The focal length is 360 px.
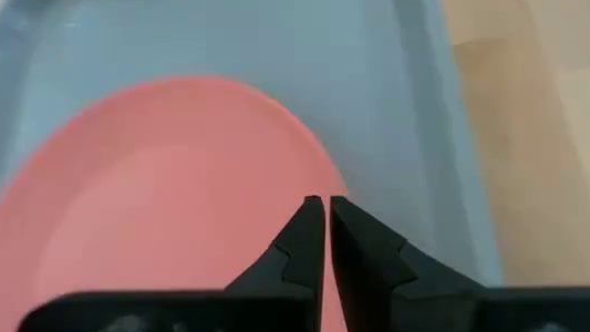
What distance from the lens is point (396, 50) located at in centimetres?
22.4

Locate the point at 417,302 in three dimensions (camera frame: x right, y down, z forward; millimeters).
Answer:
(18, 20, 54)

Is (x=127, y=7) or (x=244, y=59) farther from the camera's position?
(x=127, y=7)

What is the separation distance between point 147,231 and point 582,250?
0.230 m

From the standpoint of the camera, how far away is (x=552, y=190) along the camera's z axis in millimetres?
178

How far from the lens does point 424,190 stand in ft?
0.625

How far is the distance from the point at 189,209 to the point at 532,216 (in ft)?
0.607

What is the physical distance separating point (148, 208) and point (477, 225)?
18.6 cm

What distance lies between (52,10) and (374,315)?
1.248 ft

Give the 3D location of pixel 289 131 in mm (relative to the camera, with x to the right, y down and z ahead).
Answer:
(-3, -20, 206)

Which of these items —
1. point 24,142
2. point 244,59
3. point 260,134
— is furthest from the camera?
point 24,142

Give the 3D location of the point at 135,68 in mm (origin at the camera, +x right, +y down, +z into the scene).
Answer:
(-124, -76, 276)

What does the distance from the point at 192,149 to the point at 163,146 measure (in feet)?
0.070

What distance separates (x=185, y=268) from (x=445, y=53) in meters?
0.188

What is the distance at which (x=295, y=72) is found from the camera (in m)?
0.237

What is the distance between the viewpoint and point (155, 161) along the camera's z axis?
23.1 cm

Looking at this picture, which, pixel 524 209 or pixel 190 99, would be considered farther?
pixel 190 99

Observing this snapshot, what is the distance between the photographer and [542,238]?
17.2 cm

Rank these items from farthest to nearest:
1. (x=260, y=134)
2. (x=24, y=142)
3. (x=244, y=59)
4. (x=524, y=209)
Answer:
(x=24, y=142) > (x=244, y=59) > (x=260, y=134) > (x=524, y=209)

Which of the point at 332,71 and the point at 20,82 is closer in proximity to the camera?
the point at 332,71

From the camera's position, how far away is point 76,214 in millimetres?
235

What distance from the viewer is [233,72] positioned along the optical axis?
0.250 m

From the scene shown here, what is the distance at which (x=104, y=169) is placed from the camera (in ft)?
0.783
